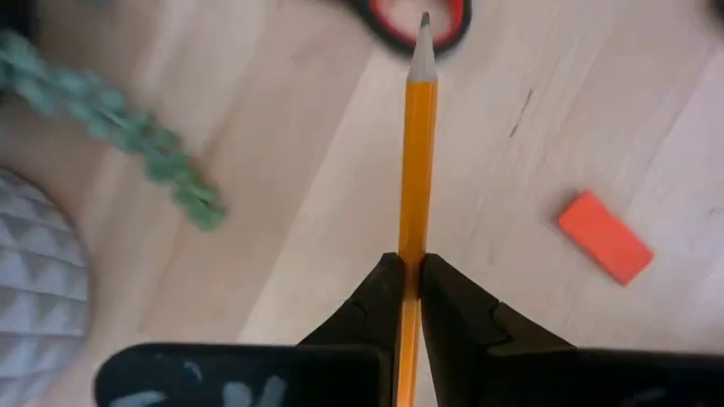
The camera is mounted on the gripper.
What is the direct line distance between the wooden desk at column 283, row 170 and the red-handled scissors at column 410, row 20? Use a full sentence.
The distance of the wooden desk at column 283, row 170 from the red-handled scissors at column 410, row 20 is about 8.9 centimeters.
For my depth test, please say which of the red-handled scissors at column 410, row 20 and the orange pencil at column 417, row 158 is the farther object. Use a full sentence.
Between the red-handled scissors at column 410, row 20 and the orange pencil at column 417, row 158, the one lying at greater depth is the red-handled scissors.
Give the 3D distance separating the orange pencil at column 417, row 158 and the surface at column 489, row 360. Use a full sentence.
The distance separating the orange pencil at column 417, row 158 and the surface at column 489, row 360 is roughly 4.8 centimeters.
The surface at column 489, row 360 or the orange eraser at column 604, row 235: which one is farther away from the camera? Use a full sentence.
From the camera's viewpoint, the farther of the surface at column 489, row 360 and the orange eraser at column 604, row 235 is the orange eraser at column 604, row 235.
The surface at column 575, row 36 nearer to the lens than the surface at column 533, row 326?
No.
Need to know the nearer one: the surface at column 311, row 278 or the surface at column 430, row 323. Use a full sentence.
Of the two, the surface at column 311, row 278 and the surface at column 430, row 323, the one nearest the camera is the surface at column 430, row 323.
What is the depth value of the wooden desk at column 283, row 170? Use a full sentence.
The range from the camera to the wooden desk at column 283, row 170 is 17.2 centimeters.
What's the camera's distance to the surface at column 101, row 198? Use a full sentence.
Looking through the camera, the surface at column 101, row 198 is about 17.3 centimeters away.
